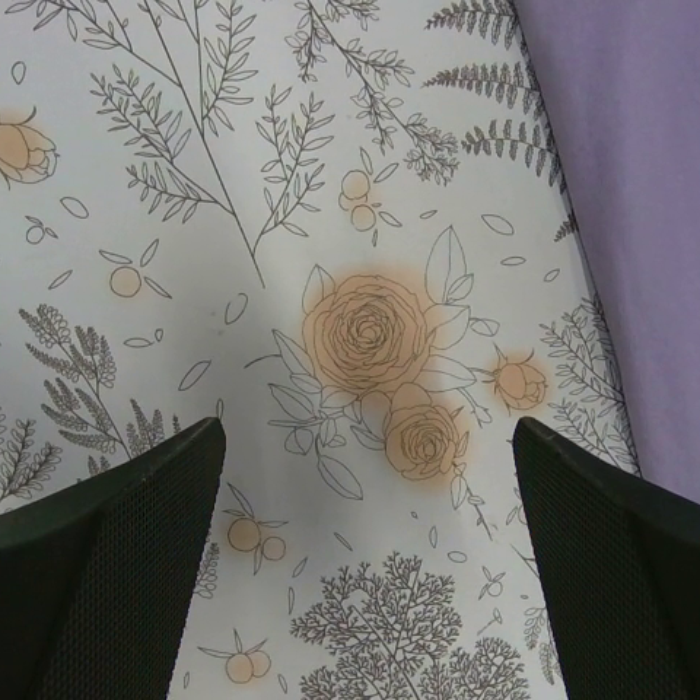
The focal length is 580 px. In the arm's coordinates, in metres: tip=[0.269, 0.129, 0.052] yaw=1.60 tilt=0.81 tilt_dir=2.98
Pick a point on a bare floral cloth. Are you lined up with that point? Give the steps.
Bare floral cloth: pixel (282, 219)
Spot straight below the gripper: (344, 404)
Gap right in the image ≈ -0.020 m
Gap up in the image ≈ 0.059 m
Image right, in the arm's axes = (cos(yaw), sin(yaw)) = (cos(1.60), sin(1.60)) = (-0.029, 1.000)
Image up, in the arm's axes = (-sin(yaw), cos(yaw)) = (-1.000, -0.029)
Move = gap right * image right + gap up * image up = -0.020 * (-0.029, 1.000) + 0.059 * (-1.000, -0.029) = (-0.058, -0.022) m
New position = tip + move = (0.269, 0.129) + (-0.058, -0.022) = (0.211, 0.107) m
Distance to move = sqrt((-0.058)^2 + (-0.022)^2) = 0.062 m
Lined up (within 0.02 m)? 0.062 >= 0.02, so no
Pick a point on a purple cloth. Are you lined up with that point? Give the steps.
Purple cloth: pixel (694, 108)
Spot straight below the gripper: (344, 404)
Gap right in the image ≈ 0.118 m
Gap up in the image ≈ 0.099 m
Image right, in the arm's axes = (cos(yaw), sin(yaw)) = (cos(1.60), sin(1.60)) = (-0.029, 1.000)
Image up, in the arm's axes = (-sin(yaw), cos(yaw)) = (-1.000, -0.029)
Move = gap right * image right + gap up * image up = 0.118 * (-0.029, 1.000) + 0.099 * (-1.000, -0.029) = (-0.102, 0.115) m
New position = tip + move = (0.269, 0.129) + (-0.102, 0.115) = (0.167, 0.244) m
Distance to move = sqrt((-0.102)^2 + 0.115^2) = 0.154 m
Lined up (within 0.02 m)? 0.154 >= 0.02, so no
